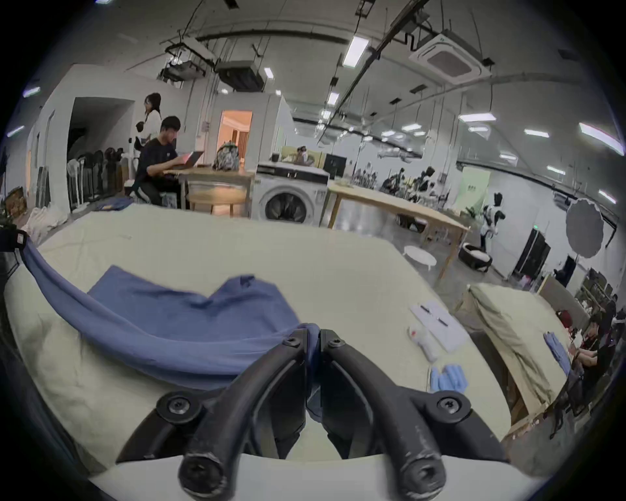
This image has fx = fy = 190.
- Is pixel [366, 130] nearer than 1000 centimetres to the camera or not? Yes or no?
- yes
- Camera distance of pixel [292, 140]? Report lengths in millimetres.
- approximately 7423 millimetres
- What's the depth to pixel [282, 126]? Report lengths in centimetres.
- approximately 615.4 centimetres
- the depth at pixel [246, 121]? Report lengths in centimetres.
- approximately 531.2 centimetres
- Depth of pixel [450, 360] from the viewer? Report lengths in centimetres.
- approximately 35.3 centimetres
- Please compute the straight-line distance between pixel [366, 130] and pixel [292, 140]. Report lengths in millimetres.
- approximately 3462 millimetres
